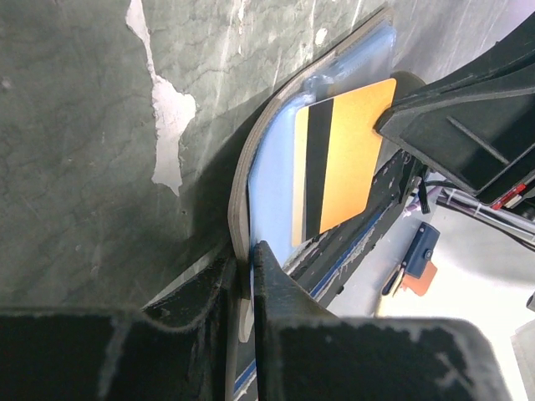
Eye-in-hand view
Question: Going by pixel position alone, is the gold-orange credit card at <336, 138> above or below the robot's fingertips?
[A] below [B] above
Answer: B

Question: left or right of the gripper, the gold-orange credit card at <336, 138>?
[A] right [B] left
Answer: A

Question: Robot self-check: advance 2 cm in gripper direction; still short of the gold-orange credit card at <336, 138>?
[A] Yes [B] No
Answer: A

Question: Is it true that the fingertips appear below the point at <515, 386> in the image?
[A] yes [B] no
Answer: B

